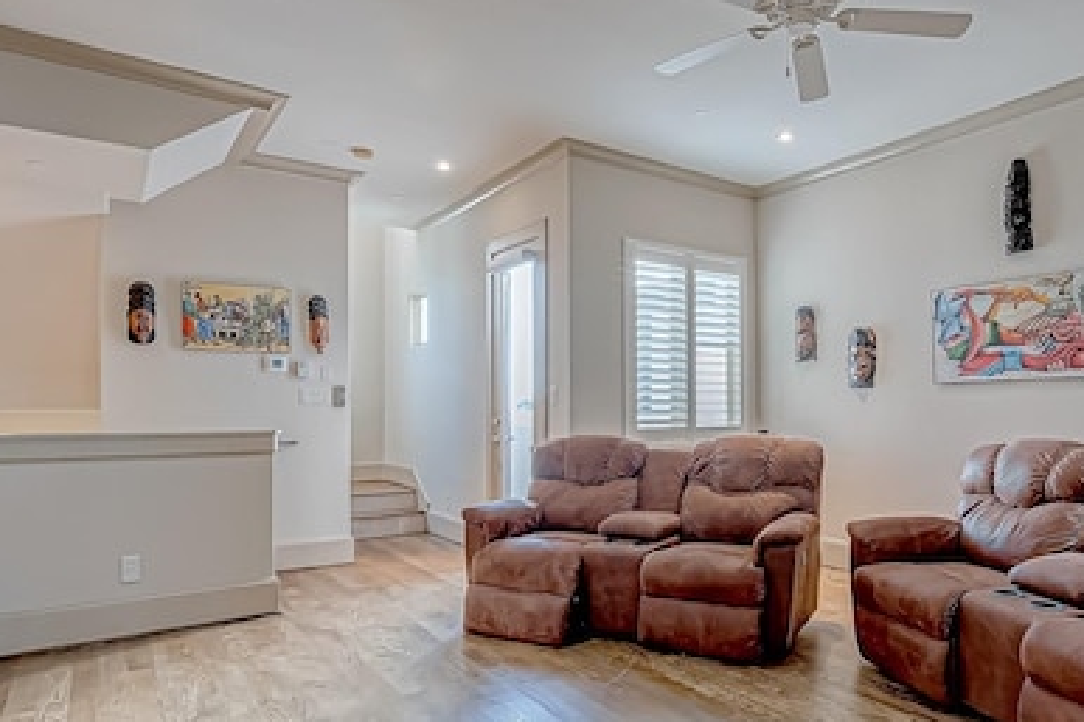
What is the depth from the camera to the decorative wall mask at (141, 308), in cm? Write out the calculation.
Edges: (141, 280), (141, 345)
True size across the line of sight: about 41.7 cm
Apparent size = 345 - 280 = 65 px
Focal length: about 740 px
Depth = focal length * true size / apparent size = 740 * 41.7 / 65 = 474.7 cm
